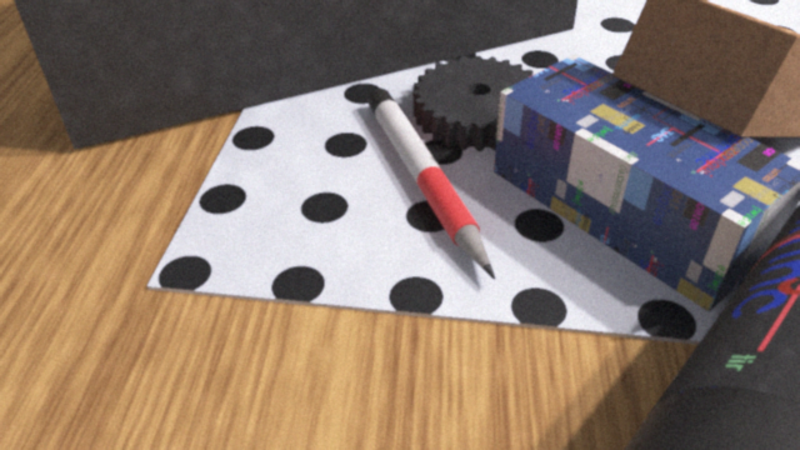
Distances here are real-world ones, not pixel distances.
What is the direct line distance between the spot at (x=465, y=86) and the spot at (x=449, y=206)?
around 7 cm
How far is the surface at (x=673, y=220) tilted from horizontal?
around 90°
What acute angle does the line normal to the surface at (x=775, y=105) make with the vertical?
around 90°
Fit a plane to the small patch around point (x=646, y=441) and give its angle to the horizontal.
around 60°
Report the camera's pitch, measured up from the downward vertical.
around 47°
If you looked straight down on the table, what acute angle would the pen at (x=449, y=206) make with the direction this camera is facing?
around 19°
